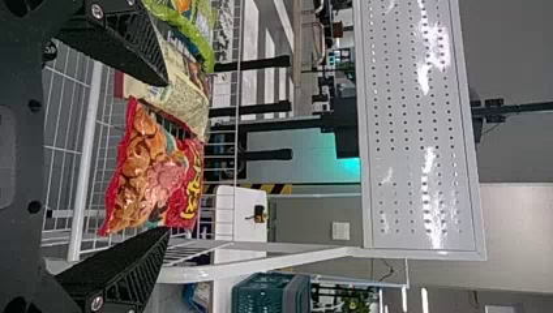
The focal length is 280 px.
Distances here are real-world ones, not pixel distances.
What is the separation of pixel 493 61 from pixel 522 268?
2.060m

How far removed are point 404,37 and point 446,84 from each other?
0.404ft

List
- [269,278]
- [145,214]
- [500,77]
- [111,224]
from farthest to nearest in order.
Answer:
[500,77]
[269,278]
[145,214]
[111,224]

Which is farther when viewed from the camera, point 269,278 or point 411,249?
point 269,278

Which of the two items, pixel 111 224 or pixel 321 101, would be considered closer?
pixel 111 224

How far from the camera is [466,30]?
2972 mm

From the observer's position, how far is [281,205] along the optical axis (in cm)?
220.5

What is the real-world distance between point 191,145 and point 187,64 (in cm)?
13.8

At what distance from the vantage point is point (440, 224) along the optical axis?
0.474 m

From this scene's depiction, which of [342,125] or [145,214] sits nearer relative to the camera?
[145,214]

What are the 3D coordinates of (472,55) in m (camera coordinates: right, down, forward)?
(1.993, -1.038, 2.913)

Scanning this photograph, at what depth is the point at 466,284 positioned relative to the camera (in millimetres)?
1824

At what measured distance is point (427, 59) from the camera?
531 mm

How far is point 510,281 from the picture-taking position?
69.51 inches

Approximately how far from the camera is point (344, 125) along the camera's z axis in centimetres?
143.8

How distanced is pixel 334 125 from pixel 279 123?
0.286m

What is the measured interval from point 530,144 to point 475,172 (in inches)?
105.42

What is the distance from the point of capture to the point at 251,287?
3.467 feet

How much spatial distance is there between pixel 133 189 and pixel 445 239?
19.09 inches

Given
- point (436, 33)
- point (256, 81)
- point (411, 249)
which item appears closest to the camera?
point (411, 249)

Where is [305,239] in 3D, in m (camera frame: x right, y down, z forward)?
(0.187, 0.628, 2.115)

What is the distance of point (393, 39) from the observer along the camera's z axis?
0.553 meters

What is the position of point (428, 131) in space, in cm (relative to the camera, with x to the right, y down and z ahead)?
(26.4, -4.3, 50.4)
